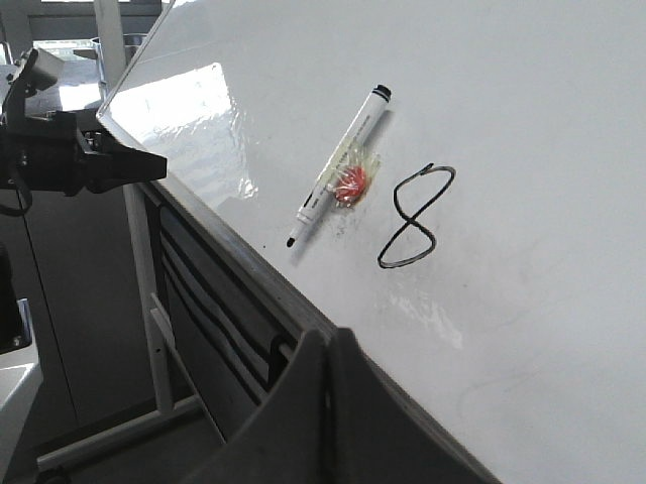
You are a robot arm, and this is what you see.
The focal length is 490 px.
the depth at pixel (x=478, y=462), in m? It's 0.242 meters away.
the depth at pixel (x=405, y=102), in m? It's 0.374 meters away.
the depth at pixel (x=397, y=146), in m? It's 0.362 meters away.
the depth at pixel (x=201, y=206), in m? It's 0.514 meters away.
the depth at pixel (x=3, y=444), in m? It's 0.414 meters away.
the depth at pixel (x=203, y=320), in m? It's 0.656 meters away.
